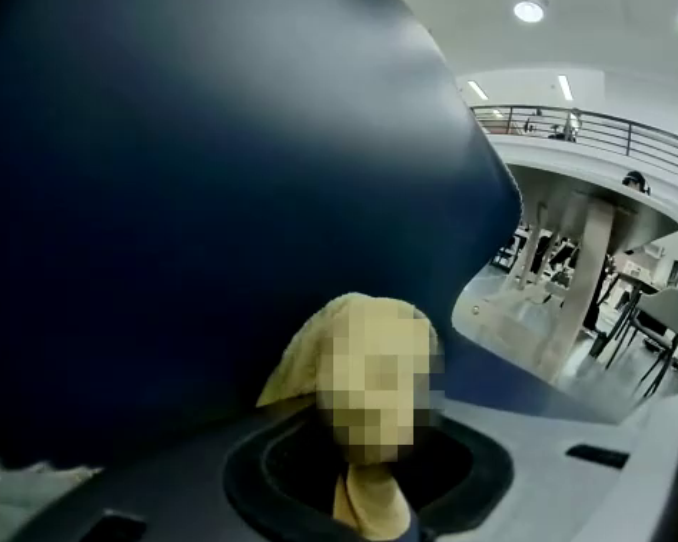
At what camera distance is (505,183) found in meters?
0.269

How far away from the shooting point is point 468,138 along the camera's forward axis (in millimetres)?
222

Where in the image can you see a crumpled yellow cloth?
(323,346)

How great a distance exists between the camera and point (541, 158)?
299.8cm

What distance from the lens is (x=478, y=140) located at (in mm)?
233

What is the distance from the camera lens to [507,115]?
3.628m
